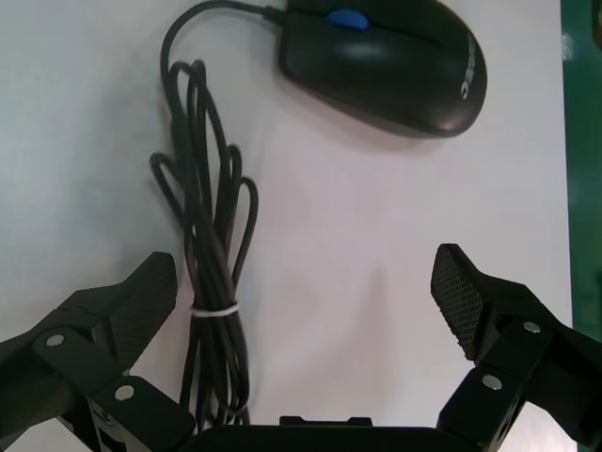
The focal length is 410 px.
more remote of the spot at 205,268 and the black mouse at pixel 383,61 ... The black mouse at pixel 383,61
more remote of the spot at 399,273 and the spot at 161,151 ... The spot at 399,273
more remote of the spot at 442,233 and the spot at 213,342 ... The spot at 442,233
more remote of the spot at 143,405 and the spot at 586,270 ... The spot at 586,270
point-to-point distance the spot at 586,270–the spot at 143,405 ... 69 inches
